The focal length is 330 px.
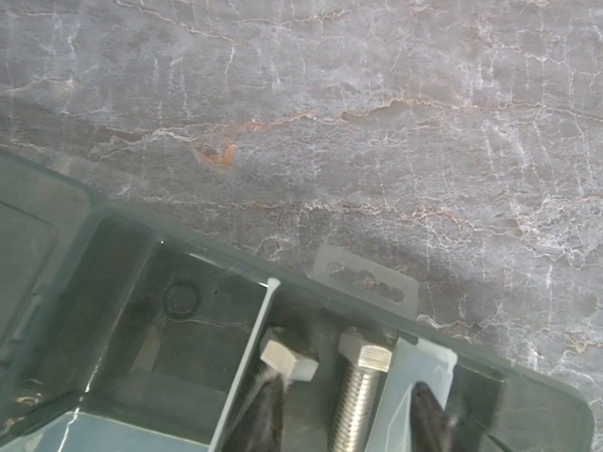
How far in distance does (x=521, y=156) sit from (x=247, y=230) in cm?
16.1

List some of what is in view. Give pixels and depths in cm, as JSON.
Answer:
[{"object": "shiny silver hex-head screw", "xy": [289, 360], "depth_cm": 13.8}]

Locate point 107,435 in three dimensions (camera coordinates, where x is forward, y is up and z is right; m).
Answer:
(0.143, -0.074, -0.073)

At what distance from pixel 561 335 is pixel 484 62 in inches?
6.08

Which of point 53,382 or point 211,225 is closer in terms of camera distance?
point 53,382

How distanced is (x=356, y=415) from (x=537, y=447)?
3.03 inches

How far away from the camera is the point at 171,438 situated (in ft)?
0.505

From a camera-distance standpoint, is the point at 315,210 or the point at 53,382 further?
the point at 315,210

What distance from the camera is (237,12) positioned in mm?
187

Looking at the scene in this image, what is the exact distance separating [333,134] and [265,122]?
0.037 meters

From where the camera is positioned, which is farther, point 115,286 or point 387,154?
point 387,154

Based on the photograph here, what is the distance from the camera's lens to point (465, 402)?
0.160m

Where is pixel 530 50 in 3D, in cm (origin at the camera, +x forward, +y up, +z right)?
(18.8, 10.5, 14.6)

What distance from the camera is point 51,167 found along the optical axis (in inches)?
6.84

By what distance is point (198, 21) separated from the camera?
185 mm

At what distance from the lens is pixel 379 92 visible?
18.2 cm

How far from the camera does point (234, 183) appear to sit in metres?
0.174

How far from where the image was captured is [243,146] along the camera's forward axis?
17.7 centimetres
